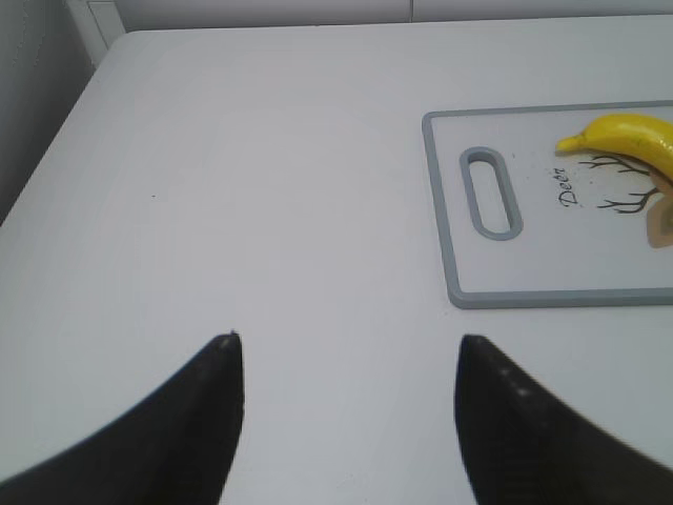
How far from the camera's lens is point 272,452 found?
325mm

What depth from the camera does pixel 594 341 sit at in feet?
1.188

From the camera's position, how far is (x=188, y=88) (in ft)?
1.943

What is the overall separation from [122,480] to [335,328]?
12.52 inches

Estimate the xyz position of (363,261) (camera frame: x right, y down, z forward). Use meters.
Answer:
(0.019, 0.019, 0.418)

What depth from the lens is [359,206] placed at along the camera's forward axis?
1.497ft

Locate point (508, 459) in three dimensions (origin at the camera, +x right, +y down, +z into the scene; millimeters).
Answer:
(29, 38, 89)

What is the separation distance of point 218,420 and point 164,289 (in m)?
0.334

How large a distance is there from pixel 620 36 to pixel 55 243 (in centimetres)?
63.8

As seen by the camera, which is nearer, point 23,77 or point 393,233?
point 393,233

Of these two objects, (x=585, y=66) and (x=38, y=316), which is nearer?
(x=38, y=316)

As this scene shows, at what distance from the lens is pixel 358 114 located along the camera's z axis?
1.777 ft

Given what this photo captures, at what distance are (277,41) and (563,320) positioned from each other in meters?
0.473

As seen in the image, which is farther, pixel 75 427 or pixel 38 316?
pixel 38 316

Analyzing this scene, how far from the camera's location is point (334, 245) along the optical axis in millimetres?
430

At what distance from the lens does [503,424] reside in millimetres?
91

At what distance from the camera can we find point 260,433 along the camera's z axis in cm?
33.4

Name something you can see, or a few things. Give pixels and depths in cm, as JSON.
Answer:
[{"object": "board", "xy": [454, 210], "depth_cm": 43.9}]
